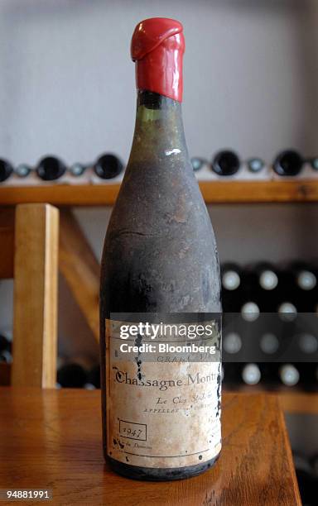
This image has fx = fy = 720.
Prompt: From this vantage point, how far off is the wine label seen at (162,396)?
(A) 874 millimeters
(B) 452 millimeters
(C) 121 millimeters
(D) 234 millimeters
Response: B

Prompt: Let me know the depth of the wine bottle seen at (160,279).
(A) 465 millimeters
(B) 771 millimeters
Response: A

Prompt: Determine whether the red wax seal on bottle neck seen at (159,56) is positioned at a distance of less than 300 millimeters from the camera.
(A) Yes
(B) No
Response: B

